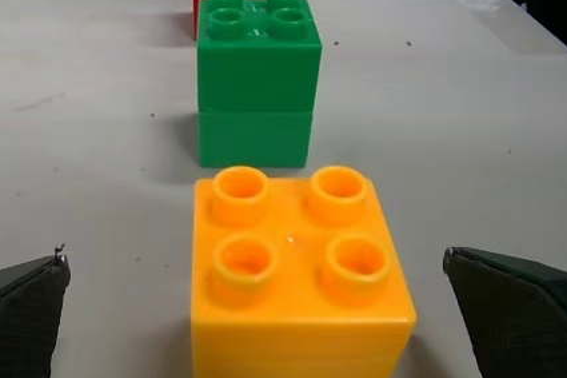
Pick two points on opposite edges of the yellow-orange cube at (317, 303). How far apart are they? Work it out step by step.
Actual size ≈ 3.1 cm
Endpoints: (191, 303), (412, 303)
Apparent size = 412 - 191 = 221 px
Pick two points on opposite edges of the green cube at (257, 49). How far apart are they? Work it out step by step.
Actual size ≈ 3.0 cm
Endpoints: (198, 49), (320, 49)
Apparent size = 320 - 198 = 122 px
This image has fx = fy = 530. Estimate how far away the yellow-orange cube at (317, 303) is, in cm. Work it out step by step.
Depth = focal length · actual size / apparent size = 530 · 3.1 / 221 = 7.4 cm
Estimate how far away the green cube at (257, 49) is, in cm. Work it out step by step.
Depth = focal length · actual size / apparent size = 530 · 3.0 / 122 = 13.0 cm
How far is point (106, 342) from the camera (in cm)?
10.7
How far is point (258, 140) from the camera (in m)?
0.145
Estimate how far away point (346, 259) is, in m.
0.079
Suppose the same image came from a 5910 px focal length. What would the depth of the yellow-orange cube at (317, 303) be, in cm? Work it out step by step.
Depth = focal length · actual size / apparent size = 5910 · 3.1 / 221 = 82.9 cm
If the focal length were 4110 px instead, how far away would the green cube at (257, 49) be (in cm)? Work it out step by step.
Depth = focal length · actual size / apparent size = 4110 · 3.0 / 122 = 101.1 cm
